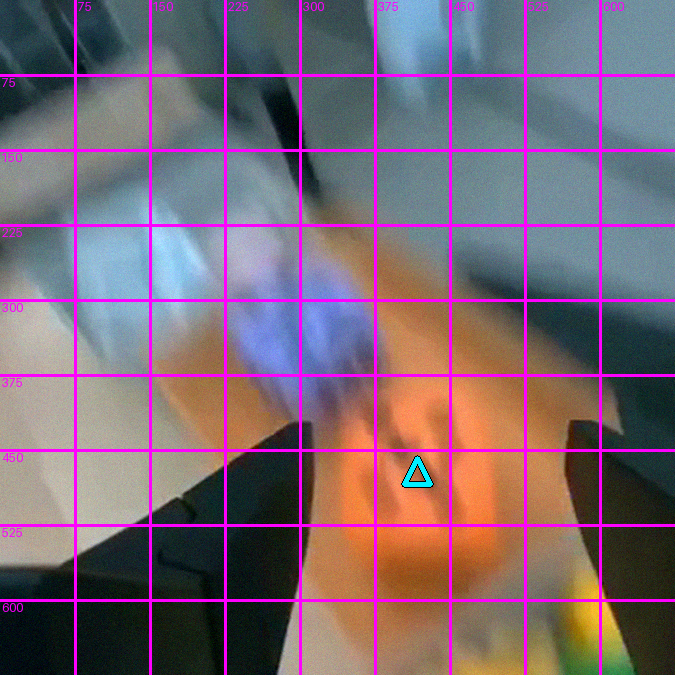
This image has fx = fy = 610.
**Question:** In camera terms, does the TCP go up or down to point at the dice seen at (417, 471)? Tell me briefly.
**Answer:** Go down to aim at the dice seen at (417, 471).

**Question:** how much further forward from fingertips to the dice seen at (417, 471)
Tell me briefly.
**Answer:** Around 16.4 cm to go.

